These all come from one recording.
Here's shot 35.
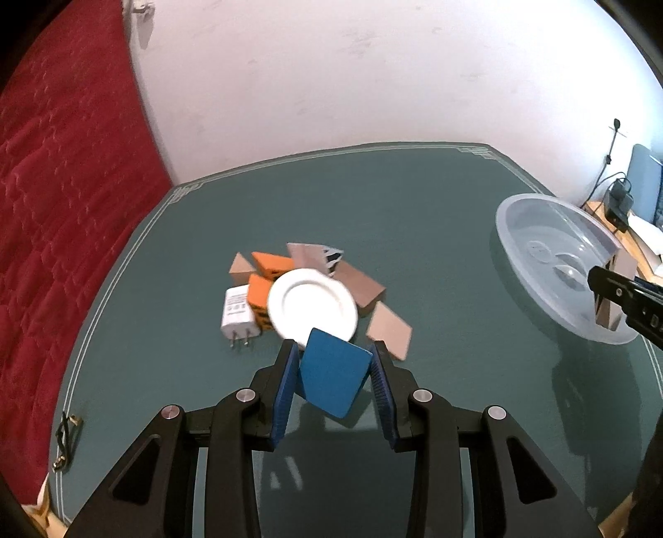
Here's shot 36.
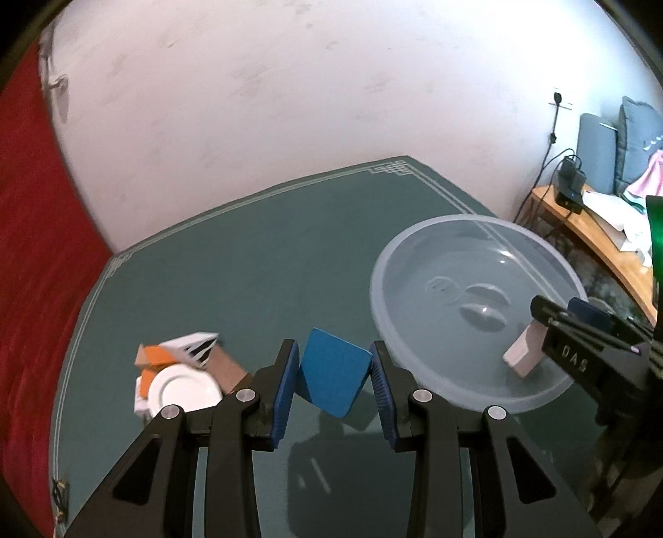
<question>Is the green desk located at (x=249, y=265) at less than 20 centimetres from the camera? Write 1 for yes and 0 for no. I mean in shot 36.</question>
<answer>0</answer>
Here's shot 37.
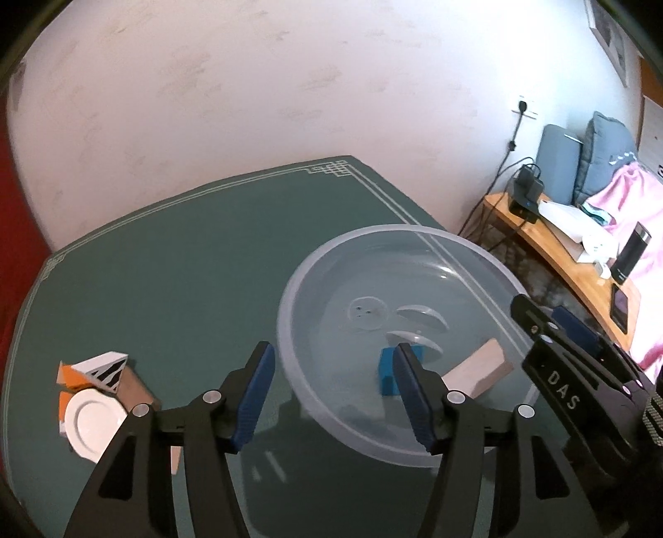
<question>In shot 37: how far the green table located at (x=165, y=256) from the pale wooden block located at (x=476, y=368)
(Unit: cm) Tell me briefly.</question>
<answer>Estimated: 36.4 centimetres.</answer>
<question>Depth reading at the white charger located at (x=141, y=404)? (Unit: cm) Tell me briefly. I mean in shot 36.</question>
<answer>That's 17.7 centimetres.</answer>
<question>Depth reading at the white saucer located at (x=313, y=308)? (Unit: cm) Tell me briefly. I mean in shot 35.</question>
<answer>Looks like 18.2 centimetres.</answer>
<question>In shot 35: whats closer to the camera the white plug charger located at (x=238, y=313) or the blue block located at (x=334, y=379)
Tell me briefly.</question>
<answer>The blue block is closer.</answer>
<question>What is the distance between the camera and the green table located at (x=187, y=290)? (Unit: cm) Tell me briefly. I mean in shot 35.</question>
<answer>Estimated at 25.7 centimetres.</answer>
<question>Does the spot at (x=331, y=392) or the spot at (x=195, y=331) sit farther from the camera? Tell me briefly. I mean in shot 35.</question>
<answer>Farther: the spot at (x=195, y=331)</answer>
